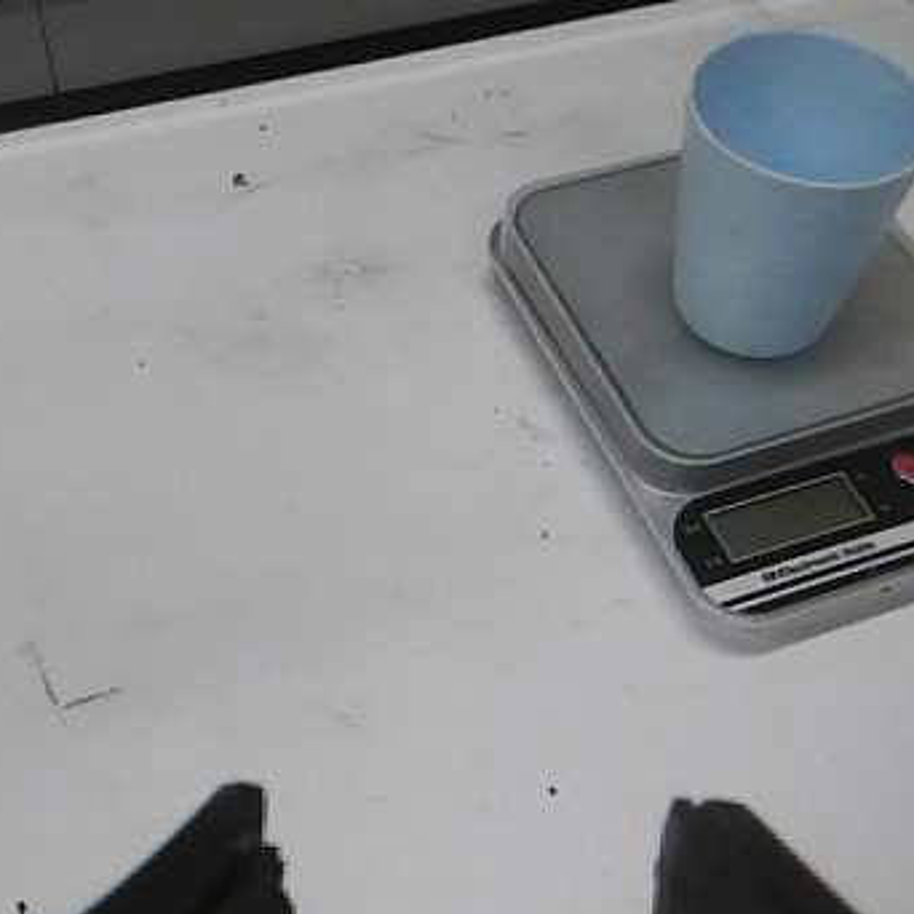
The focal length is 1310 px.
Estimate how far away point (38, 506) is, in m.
0.440
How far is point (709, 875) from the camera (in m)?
0.107
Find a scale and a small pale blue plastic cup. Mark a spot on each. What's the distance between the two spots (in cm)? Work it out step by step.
Scale: at (819, 487), depth ≈ 44.1 cm
Small pale blue plastic cup: at (805, 126), depth ≈ 43.4 cm
Difference in the image plane ≈ 11.8 cm
Depth difference = 44.1 - 43.4 = 0.7 cm
Total distance = sqrt(difference in the image plane^2 + depth difference^2) = sqrt(11.8^2 + 0.7^2) = 11.8 cm
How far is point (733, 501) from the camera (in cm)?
43.4
